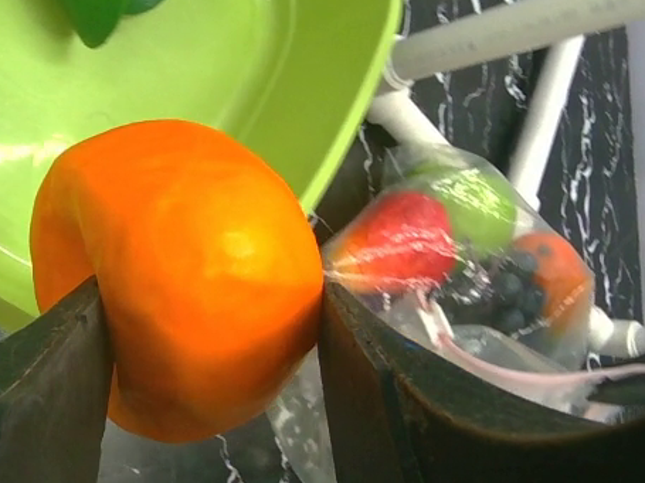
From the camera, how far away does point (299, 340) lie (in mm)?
130

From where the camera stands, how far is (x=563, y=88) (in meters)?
0.56

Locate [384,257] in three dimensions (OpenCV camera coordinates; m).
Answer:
(0.032, 0.008, 0.338)

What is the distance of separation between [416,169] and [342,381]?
0.28 m

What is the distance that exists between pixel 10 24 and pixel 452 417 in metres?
0.27

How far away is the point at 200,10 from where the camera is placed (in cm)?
32.7

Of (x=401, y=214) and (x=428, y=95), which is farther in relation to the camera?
(x=428, y=95)

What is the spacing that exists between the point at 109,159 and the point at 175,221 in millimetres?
25

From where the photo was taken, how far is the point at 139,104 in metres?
0.30

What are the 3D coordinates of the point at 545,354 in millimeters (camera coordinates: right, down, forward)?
(127, 66, 383)

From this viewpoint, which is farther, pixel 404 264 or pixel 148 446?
pixel 404 264

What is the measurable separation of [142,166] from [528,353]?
286 mm

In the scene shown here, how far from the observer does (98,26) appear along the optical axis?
24.8 centimetres

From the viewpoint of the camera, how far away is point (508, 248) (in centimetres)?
38.4

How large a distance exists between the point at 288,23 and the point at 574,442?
0.34m

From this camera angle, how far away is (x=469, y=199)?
377 mm

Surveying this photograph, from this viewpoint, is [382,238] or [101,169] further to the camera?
[382,238]

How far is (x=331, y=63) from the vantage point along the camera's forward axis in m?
0.33

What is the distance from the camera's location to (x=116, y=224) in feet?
0.38

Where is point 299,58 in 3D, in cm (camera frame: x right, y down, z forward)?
(-1.3, -10.3, 34.4)

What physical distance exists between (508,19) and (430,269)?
134 mm

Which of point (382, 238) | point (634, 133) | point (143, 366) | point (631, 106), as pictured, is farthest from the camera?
point (634, 133)

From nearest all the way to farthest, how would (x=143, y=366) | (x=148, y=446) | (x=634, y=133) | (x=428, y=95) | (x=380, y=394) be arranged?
(x=380, y=394)
(x=143, y=366)
(x=148, y=446)
(x=428, y=95)
(x=634, y=133)
